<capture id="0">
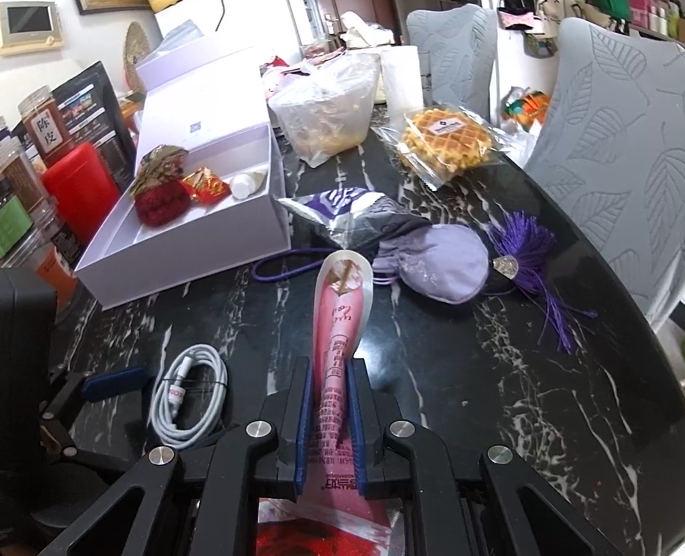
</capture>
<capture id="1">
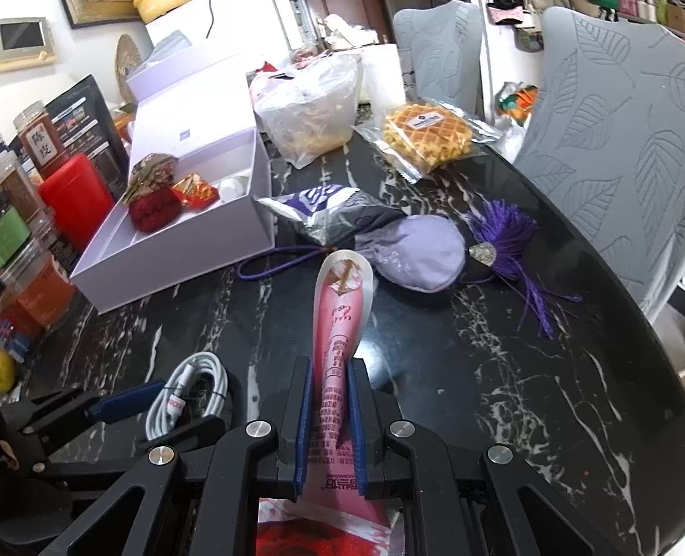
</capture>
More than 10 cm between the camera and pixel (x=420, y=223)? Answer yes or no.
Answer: yes
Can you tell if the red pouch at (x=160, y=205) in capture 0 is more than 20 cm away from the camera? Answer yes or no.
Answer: yes
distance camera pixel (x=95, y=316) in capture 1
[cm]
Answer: 28.8 cm
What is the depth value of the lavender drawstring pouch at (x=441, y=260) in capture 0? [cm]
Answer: 19.4 cm
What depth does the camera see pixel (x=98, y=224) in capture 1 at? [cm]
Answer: 37.5 cm
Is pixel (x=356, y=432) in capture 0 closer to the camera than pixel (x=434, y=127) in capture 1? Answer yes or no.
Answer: yes
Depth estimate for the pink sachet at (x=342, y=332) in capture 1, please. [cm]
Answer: 12.6 cm
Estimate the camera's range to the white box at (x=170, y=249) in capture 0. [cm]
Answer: 25.5 cm
